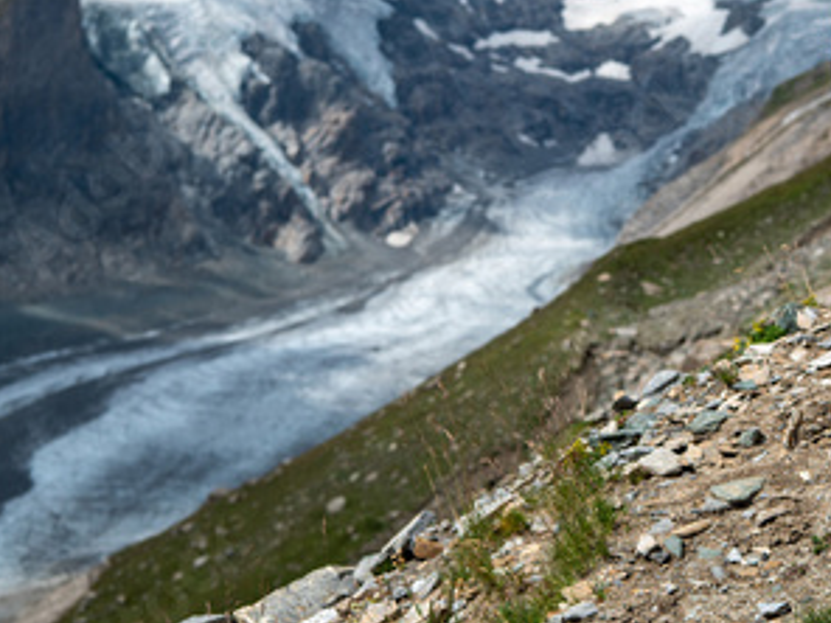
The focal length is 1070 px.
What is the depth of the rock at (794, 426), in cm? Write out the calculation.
Endpoints: (798, 408), (787, 449)
Real size ≈ 35.5 cm
Apparent size = √((798 − 787)² + (449 − 408)²) = 42 px
Depth = focal length × real size / apparent size = 1070 × 35.5 / 42 = 904.4 cm
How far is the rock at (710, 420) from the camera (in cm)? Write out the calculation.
Endpoints: (687, 429), (729, 414)
Real size ≈ 40.7 cm
Apparent size = √((729 − 687)² + (429 − 414)²) = 45 px
Depth = focal length × real size / apparent size = 1070 × 40.7 / 45 = 967.8 cm
